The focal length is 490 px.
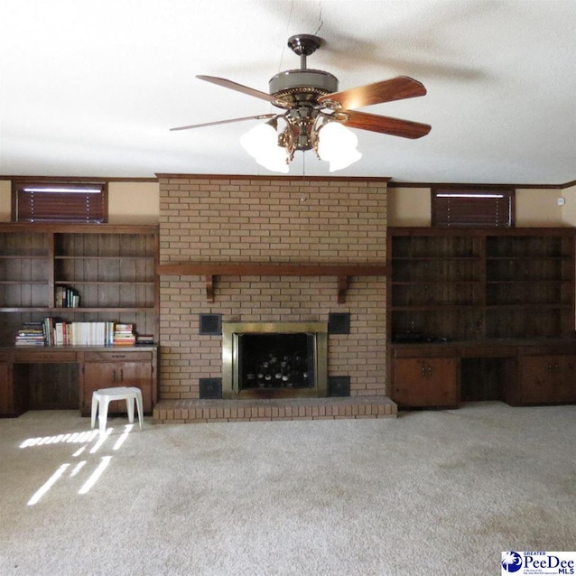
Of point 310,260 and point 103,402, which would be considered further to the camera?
point 310,260

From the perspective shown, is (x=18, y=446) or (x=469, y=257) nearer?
(x=18, y=446)

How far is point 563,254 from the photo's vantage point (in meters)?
5.54

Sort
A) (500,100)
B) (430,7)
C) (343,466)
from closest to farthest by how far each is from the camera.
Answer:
1. (430,7)
2. (500,100)
3. (343,466)

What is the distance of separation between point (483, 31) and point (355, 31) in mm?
552

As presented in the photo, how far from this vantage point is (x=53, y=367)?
5.19 meters

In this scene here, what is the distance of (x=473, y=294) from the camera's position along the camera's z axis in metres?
5.51

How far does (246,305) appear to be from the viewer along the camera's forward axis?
5133 mm

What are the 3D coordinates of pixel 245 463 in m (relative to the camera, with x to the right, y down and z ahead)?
(-0.32, 1.32, 3.67)

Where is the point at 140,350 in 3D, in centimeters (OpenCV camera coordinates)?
(-147, 62, 486)

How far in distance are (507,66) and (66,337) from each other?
4541 millimetres

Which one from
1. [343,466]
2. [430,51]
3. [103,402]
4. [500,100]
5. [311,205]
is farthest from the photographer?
[311,205]

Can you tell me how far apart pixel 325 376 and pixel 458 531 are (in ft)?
8.39

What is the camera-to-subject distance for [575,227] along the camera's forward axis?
547 cm

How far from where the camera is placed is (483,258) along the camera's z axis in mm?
5351

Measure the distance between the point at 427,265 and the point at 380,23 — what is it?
3.78 m

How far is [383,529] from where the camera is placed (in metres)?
2.71

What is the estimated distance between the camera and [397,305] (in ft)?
18.0

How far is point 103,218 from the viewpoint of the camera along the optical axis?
5250 mm

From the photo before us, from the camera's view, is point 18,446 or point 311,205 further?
point 311,205

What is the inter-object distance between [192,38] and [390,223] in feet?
12.1

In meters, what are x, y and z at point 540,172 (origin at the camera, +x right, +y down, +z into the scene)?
(2.55, -1.17, 4.94)

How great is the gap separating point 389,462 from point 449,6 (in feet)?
9.88
